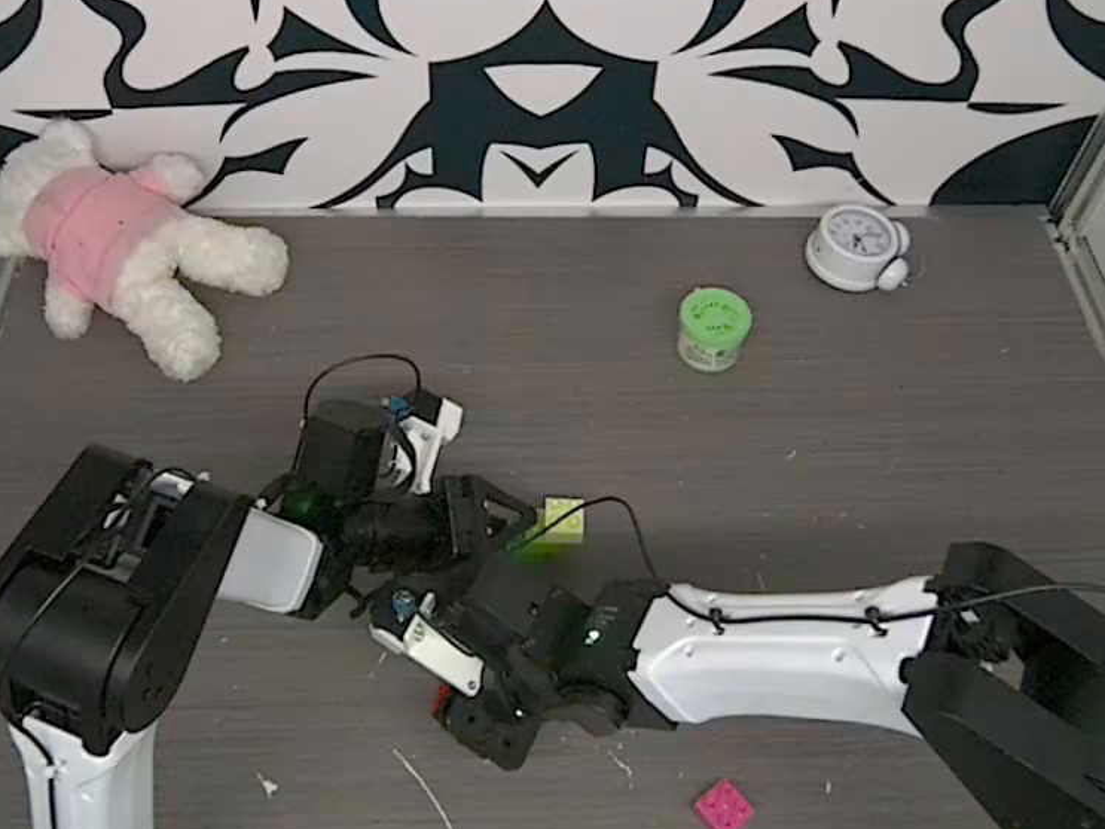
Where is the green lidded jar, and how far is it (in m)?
(714, 320), 1.080 m
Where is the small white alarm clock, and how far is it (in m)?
(860, 247), 1.156 m
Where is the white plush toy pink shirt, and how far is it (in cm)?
(104, 235), 108.0 cm
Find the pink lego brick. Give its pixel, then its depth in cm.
(723, 810), 82.1 cm
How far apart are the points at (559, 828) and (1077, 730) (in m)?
0.442
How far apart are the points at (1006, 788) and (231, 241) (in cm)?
86.1
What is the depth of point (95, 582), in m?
0.543
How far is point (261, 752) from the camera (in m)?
0.877
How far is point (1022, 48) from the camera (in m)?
1.127
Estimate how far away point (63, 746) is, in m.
0.547
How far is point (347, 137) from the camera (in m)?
1.201
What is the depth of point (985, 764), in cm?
47.4
